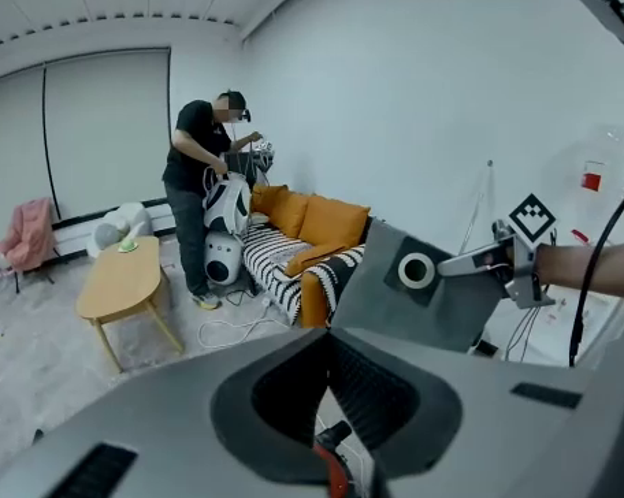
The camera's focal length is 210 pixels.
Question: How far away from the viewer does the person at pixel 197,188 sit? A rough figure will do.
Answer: Its depth is about 129 cm.

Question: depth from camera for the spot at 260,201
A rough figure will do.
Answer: I'd say 206 cm.

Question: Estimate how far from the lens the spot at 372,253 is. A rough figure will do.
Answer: Looks like 38 cm.

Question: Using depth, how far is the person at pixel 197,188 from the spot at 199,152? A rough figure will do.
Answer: I'd say 27 cm.

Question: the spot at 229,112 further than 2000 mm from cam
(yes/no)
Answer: No

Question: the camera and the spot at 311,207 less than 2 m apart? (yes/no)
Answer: Yes

